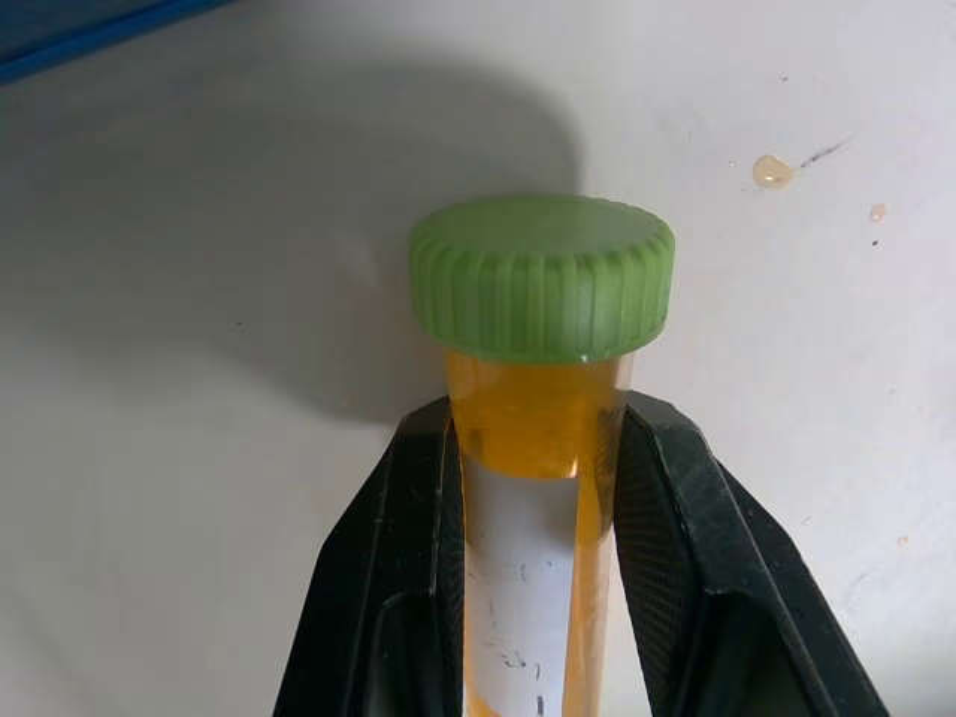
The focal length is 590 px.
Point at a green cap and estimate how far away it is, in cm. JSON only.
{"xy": [523, 280], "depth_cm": 6.6}
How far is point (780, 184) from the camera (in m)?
0.10
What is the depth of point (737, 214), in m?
0.10
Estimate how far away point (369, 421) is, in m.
0.11
